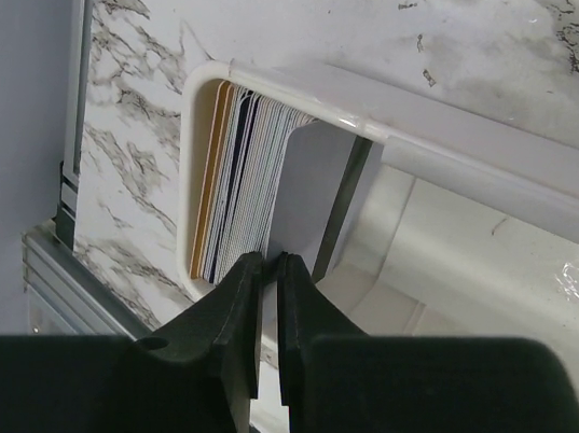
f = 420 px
the spot at 326,38 depth - 16.5 cm
Distance (the spot at 324,228, the spot at 520,2) - 10.0 cm
the spot at 129,18 depth beyond the spot at 256,253 - 7.0 cm
closest between the spot at 42,181 and the spot at 324,228 - the spot at 324,228
